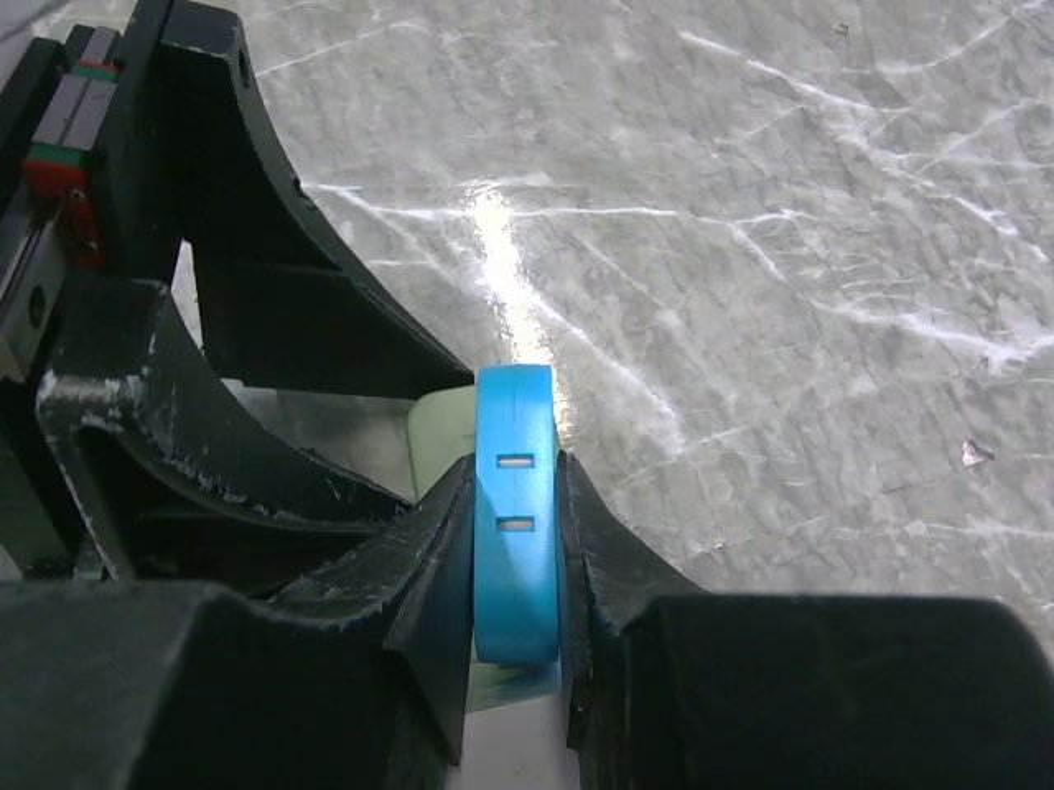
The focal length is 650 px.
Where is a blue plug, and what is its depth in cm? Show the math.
Location: (514, 512)
Endpoints: (475, 515), (555, 515)
Apparent span = 555 - 475 = 80 px
Actual span: about 1.3 cm
Distance from the camera = focal length * actual span / apparent span = 650 * 1.3 / 80 = 10.6 cm
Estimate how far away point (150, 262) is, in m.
0.126
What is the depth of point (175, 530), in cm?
11.9
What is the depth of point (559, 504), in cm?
11.5
